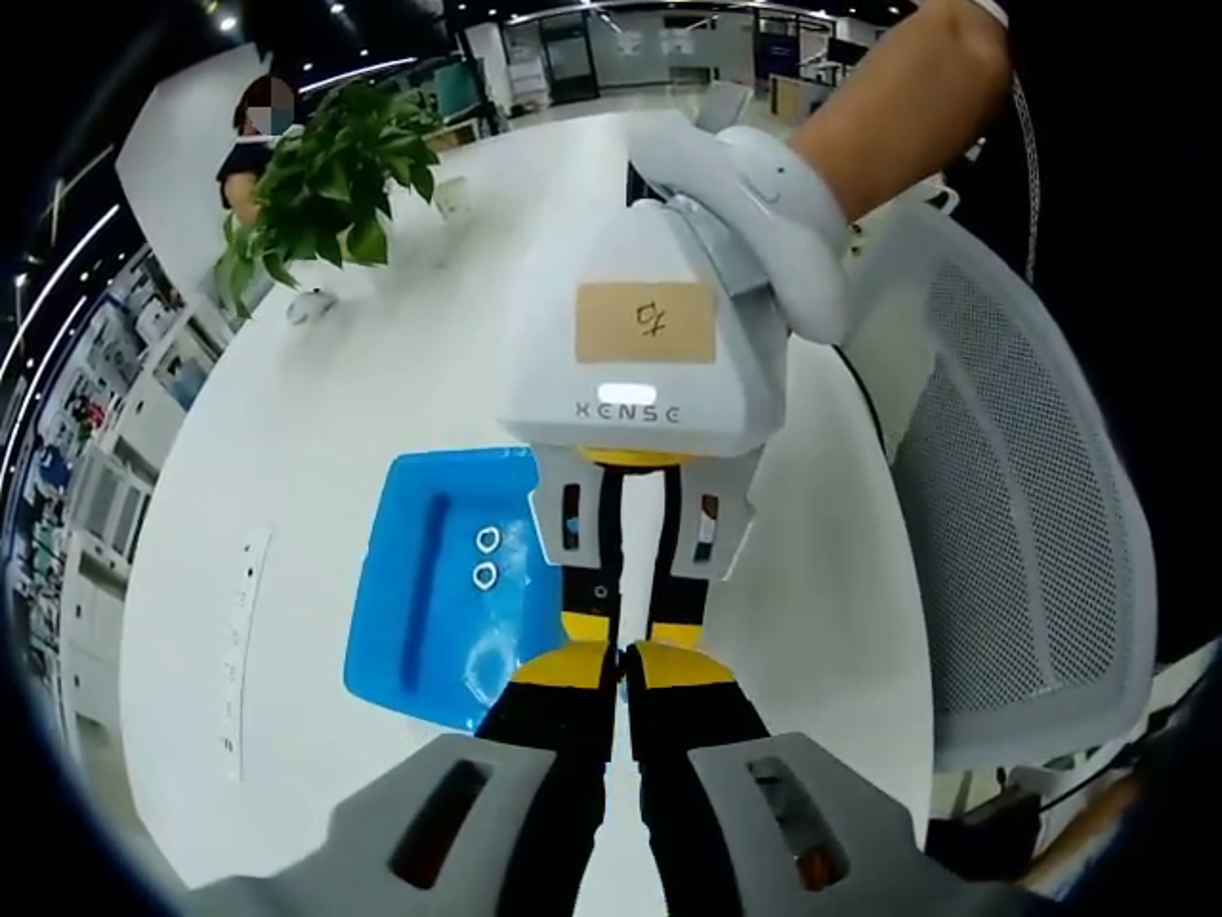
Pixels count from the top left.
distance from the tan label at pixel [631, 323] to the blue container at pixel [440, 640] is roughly 24.8 centimeters
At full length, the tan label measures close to 2.6 centimeters.
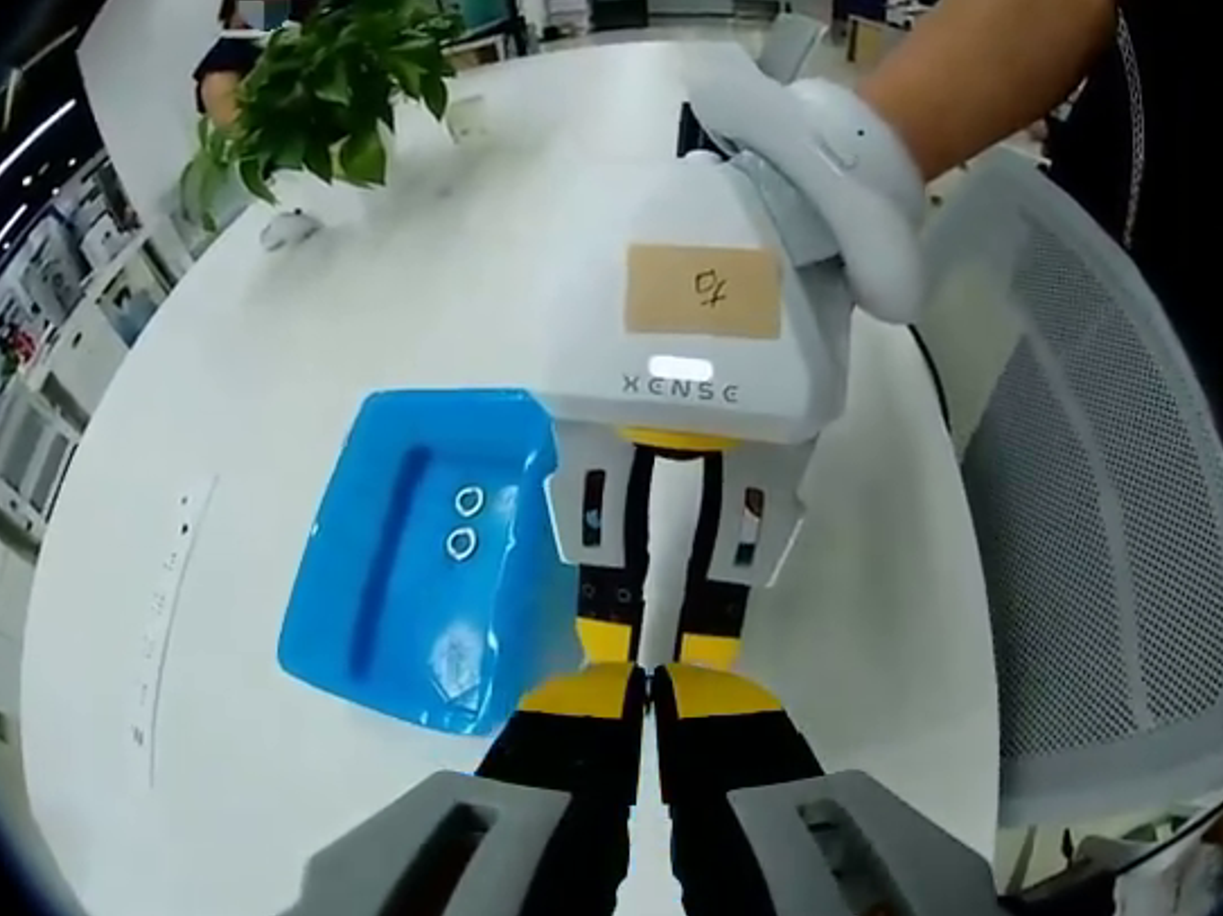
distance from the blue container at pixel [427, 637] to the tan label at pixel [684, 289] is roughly 22.5 centimeters
